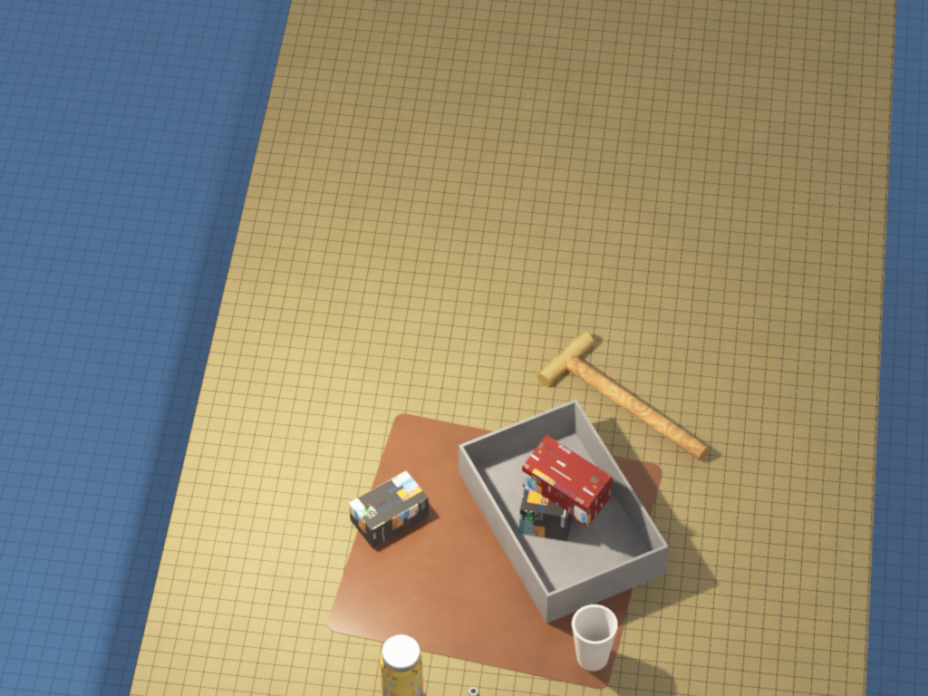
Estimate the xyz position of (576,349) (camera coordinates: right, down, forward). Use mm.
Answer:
(179, 2, 4277)

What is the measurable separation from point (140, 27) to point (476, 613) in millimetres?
2110

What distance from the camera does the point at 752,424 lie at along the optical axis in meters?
4.217

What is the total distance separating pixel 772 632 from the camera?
3.988 m

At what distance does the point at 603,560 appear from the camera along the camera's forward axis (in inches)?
159.84

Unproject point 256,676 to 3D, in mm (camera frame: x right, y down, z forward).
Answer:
(-304, 481, 3946)

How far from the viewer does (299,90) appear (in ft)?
15.260

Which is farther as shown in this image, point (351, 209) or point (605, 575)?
point (351, 209)

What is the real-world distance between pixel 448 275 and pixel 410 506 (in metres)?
0.493

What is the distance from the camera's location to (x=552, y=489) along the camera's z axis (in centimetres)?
400.6

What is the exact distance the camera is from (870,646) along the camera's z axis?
4760 millimetres

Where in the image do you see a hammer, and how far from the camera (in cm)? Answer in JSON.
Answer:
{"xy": [616, 393], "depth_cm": 422.5}

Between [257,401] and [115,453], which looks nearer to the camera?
[257,401]

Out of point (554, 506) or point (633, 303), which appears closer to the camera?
point (554, 506)

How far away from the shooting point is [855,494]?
4136mm

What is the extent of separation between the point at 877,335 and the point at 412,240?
0.774 metres

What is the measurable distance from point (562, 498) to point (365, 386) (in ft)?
1.406

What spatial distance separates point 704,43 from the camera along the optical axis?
15.465ft
